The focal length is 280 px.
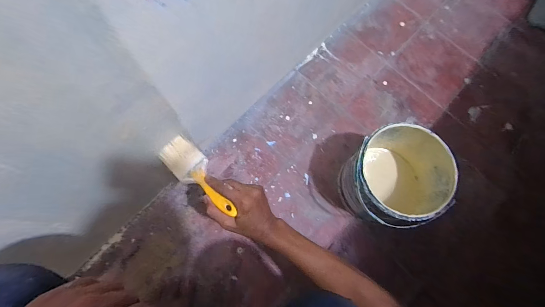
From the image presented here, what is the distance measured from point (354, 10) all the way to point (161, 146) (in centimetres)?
63.2

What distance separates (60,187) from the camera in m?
0.410

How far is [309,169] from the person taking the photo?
0.694 metres

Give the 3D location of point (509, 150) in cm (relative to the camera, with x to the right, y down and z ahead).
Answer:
(56.9, -0.6, 64.2)

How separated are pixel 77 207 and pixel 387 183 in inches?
24.11

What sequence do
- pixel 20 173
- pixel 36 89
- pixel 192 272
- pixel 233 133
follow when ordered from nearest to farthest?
pixel 36 89, pixel 20 173, pixel 192 272, pixel 233 133

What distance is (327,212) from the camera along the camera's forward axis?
65.7cm

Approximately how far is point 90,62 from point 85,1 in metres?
0.062

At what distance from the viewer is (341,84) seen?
0.746 metres

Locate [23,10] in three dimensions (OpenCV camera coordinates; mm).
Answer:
(-194, -112, 232)

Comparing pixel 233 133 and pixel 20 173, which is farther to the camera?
pixel 233 133

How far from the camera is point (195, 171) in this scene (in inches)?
19.98

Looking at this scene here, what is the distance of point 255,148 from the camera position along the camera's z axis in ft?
2.287

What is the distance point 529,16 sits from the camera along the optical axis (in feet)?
2.608

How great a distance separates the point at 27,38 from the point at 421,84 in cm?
79.1

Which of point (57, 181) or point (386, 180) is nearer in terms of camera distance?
point (57, 181)

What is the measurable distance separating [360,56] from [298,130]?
28.4cm

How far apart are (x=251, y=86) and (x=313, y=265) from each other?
0.409 metres

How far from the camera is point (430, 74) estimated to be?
29.49 inches

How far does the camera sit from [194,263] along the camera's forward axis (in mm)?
621

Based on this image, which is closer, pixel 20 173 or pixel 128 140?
pixel 20 173

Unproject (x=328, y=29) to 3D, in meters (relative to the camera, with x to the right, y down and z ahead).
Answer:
(0.153, -0.337, 0.757)

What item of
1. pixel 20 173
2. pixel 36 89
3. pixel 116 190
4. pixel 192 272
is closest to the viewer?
pixel 36 89
